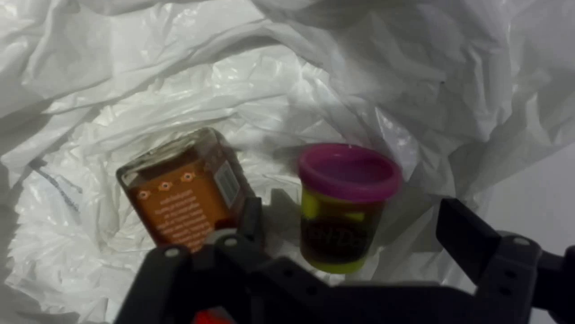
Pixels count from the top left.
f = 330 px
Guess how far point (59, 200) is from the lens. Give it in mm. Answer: Around 197 millimetres
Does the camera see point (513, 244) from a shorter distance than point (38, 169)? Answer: Yes
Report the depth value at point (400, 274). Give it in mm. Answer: Around 186 millimetres
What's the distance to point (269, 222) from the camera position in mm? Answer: Around 203 millimetres
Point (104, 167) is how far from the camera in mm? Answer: Around 189 millimetres
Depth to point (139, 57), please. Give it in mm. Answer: Around 167 millimetres
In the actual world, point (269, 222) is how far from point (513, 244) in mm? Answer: Around 127 millimetres
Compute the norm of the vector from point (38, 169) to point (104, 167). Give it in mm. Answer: Around 40 millimetres
